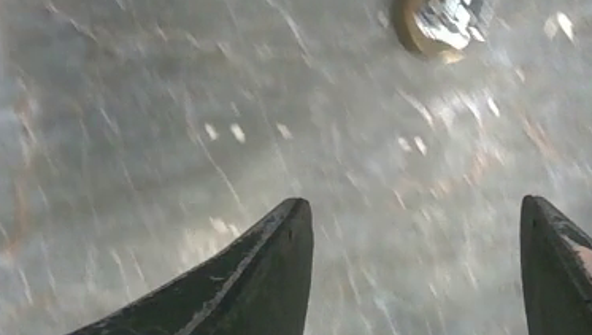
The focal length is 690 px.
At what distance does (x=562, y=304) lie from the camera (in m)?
0.097

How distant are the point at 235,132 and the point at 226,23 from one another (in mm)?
30

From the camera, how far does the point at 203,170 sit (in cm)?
19.6

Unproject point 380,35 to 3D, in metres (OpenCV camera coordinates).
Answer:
(0.026, -0.040, 0.207)

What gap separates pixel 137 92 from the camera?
0.609ft

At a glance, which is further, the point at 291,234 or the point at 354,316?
the point at 354,316

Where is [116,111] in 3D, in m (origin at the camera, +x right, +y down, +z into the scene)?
(-0.044, -0.014, 0.184)

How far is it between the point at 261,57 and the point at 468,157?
0.081 metres

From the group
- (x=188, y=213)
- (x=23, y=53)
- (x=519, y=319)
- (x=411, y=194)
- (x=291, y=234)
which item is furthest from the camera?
(x=519, y=319)

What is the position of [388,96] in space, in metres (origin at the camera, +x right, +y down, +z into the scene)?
(0.029, -0.022, 0.213)

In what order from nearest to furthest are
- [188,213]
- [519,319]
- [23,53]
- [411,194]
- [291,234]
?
[291,234] < [23,53] < [188,213] < [411,194] < [519,319]

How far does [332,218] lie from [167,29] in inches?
2.92

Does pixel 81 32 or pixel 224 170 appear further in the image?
pixel 224 170

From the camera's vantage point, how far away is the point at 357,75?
8.16 inches

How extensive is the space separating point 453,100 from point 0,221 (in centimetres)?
13.3

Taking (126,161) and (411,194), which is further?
(411,194)

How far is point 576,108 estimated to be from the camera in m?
0.244

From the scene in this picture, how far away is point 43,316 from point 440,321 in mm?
125

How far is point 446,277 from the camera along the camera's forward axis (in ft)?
0.775

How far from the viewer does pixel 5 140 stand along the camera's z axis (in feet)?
0.580

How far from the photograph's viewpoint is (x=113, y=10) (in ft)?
0.587

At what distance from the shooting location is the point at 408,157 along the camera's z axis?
22.0 centimetres
